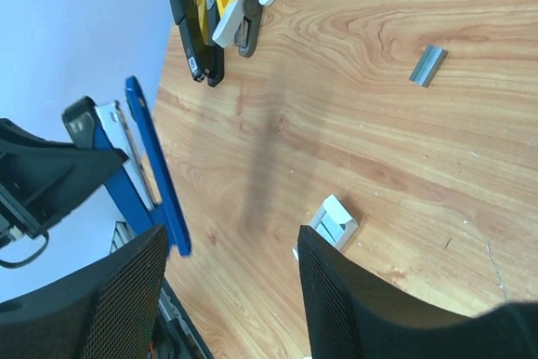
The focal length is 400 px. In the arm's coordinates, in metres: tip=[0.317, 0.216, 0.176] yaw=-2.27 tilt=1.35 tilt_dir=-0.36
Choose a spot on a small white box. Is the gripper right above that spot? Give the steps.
Small white box: pixel (334, 224)
Where the gripper would land: (464, 258)
Offset right in the image: about -0.092 m
Offset up in the image: about 0.035 m
Image right, in the arm's axes = (cos(yaw), sin(yaw)) = (cos(-2.27), sin(-2.27)) = (-0.644, -0.765)
Image up, in the arm's axes = (-sin(yaw), cos(yaw)) = (0.765, -0.644)
Move = offset right * image right + offset up * image up = -0.092 * (-0.644, -0.765) + 0.035 * (0.765, -0.644) = (0.086, 0.048) m
Goal = tip + move = (0.317, 0.216) + (0.086, 0.048) = (0.403, 0.264) m
Distance to move = sqrt(0.086^2 + 0.048^2) = 0.098 m
Lined up (within 0.02 m)? 0.098 >= 0.02, so no
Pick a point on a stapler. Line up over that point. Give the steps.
Stapler: pixel (97, 126)
Where the gripper would land: (464, 258)
Offset right in the image: about -0.175 m
Offset up in the image: about 0.107 m
Image right, in the arm's axes = (cos(yaw), sin(yaw)) = (cos(-2.27), sin(-2.27)) = (-0.644, -0.765)
Image up, in the arm's axes = (-sin(yaw), cos(yaw)) = (0.765, -0.644)
Move = offset right * image right + offset up * image up = -0.175 * (-0.644, -0.765) + 0.107 * (0.765, -0.644) = (0.195, 0.065) m
Goal = tip + move = (0.317, 0.216) + (0.195, 0.065) = (0.512, 0.281) m
Distance to move = sqrt(0.195^2 + 0.065^2) = 0.206 m
Already lined up (within 0.02 m)? 0.206 >= 0.02, so no
